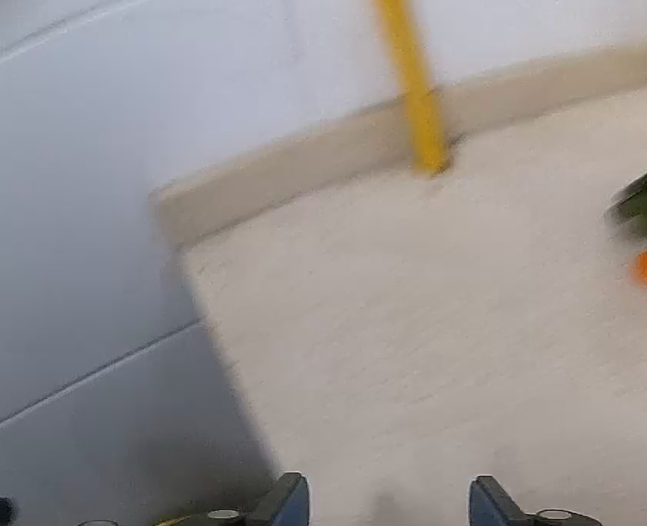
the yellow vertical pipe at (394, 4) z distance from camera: 357 millimetres
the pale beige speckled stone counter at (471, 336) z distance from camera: 267 millimetres
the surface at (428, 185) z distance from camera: 388 millimetres
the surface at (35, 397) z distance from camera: 408 millimetres
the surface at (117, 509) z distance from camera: 500 millimetres
